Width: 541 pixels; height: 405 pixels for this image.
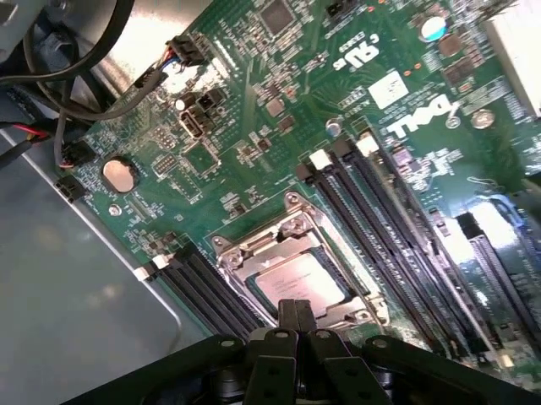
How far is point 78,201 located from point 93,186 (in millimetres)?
16

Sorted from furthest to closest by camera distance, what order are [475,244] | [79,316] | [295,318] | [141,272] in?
[141,272], [79,316], [475,244], [295,318]

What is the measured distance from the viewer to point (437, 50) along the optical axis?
13.4 cm

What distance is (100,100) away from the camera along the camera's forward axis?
0.642 feet

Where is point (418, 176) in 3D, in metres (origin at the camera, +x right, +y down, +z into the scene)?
(0.071, -0.014, 0.159)

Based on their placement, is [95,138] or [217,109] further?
[95,138]

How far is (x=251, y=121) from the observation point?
165 mm

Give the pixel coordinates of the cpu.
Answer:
(297, 281)

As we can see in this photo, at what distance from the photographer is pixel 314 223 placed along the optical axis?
0.584ft

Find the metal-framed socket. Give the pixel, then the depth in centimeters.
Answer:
[245,253], 19.6 centimeters

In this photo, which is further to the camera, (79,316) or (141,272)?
(141,272)

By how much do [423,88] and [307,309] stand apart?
10.5 centimetres

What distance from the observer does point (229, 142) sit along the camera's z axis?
0.568 ft

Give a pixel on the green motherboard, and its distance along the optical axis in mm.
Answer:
(279, 110), 158 mm

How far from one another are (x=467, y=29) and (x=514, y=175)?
68 mm

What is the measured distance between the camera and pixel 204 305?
225mm

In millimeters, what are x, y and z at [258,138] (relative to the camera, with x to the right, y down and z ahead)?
(-6, -34, 169)

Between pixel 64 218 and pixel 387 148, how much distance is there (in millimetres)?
190

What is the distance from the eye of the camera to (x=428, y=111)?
0.14 m

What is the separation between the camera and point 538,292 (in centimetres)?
17.2
